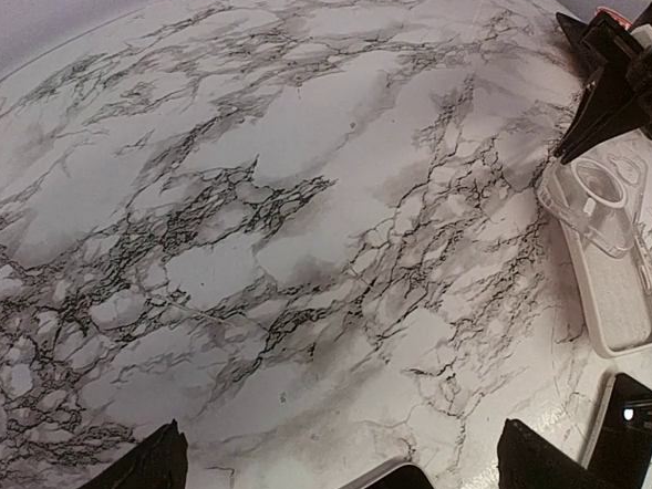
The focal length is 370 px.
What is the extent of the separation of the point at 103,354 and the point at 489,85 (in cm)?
39.0

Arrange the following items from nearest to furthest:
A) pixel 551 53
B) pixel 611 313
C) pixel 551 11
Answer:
1. pixel 611 313
2. pixel 551 53
3. pixel 551 11

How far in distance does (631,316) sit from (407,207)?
185 millimetres

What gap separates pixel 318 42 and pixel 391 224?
0.659 ft

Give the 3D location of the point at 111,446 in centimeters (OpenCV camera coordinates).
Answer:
(-12.7, 11.6, 17.2)

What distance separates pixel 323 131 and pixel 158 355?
0.194 m

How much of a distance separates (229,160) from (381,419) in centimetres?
19.7

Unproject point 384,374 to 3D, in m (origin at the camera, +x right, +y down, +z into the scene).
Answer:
(0.034, 0.075, 0.205)

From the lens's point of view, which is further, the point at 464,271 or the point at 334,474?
the point at 464,271

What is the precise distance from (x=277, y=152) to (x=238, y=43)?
0.142 metres

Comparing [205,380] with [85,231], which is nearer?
[205,380]

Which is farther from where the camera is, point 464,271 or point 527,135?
point 527,135

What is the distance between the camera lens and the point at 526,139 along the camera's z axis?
11.58 inches

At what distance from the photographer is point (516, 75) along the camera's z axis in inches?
13.17

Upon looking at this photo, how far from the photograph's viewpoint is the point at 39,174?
24.0 centimetres

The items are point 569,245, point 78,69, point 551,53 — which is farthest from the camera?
point 551,53

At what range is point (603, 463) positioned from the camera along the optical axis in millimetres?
175

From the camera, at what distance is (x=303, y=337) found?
21.0 centimetres

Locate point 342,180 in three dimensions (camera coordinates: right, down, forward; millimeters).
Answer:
(11, -44, 256)

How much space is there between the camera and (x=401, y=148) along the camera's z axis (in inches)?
10.74

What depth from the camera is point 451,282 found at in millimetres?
231

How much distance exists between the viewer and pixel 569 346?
21.8 centimetres

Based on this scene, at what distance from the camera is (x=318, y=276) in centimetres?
22.6
